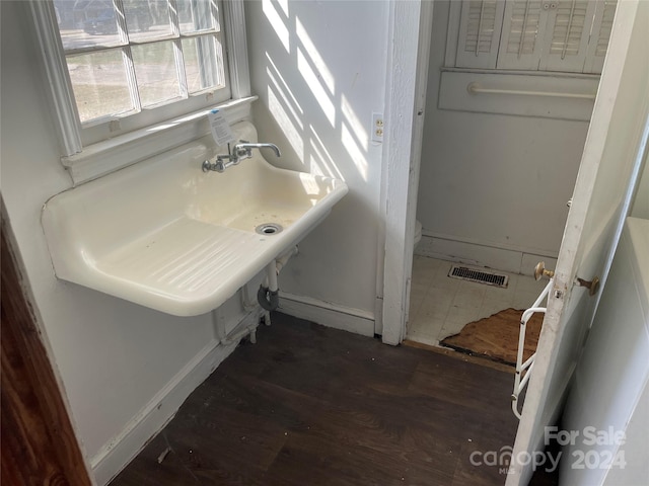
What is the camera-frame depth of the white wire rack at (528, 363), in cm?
141.3
